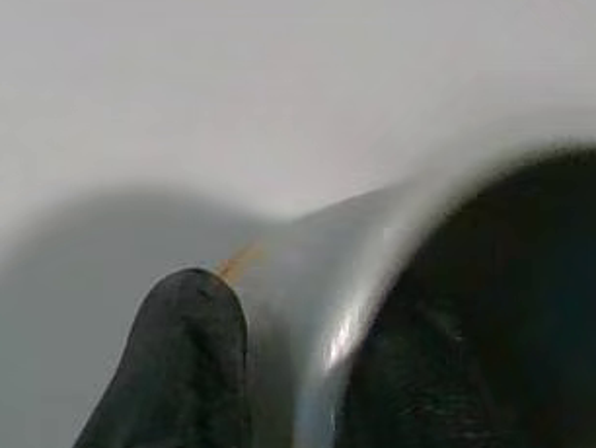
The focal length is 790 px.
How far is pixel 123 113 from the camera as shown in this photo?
0.150 metres

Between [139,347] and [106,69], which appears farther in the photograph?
[106,69]

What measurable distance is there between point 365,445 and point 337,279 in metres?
0.020

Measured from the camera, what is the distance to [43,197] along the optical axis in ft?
0.468

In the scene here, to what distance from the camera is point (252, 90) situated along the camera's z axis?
0.533 feet

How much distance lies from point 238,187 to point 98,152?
28 mm

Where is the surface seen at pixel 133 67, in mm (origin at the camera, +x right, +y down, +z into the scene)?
(-32, -30, 152)

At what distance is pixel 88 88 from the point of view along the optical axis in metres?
0.148

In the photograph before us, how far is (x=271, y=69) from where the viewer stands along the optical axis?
0.165 m

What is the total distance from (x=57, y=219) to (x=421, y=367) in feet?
0.298

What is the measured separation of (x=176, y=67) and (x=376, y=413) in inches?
4.04

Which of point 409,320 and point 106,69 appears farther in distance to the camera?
point 106,69

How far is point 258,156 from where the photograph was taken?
0.527 feet

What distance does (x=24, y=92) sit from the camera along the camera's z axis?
143 mm

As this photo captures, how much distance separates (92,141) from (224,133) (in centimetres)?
2.7

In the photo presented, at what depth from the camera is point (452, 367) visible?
7.2cm

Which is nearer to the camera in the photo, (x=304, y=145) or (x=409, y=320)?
(x=409, y=320)

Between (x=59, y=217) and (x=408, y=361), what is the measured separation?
0.089m

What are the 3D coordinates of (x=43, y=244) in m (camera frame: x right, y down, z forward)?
(-0.046, 0.004, 0.142)

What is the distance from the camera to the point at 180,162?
0.154 meters

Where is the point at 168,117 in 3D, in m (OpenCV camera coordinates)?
(-0.025, -0.021, 0.154)
